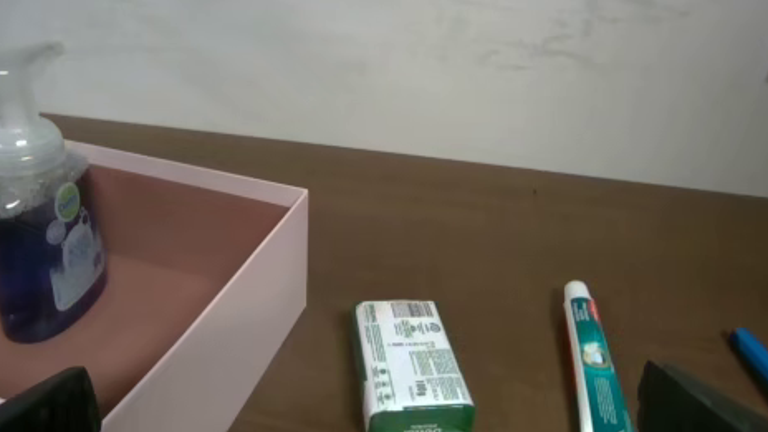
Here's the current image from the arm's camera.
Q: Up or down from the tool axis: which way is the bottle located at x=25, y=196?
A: Down.
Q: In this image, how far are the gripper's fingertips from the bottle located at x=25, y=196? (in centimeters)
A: 27.3 cm.
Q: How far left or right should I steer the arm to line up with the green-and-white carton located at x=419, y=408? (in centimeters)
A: Right: 3.2 cm.
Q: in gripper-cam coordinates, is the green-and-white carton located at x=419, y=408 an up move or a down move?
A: Down.
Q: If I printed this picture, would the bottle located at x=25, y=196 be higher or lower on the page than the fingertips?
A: Higher.
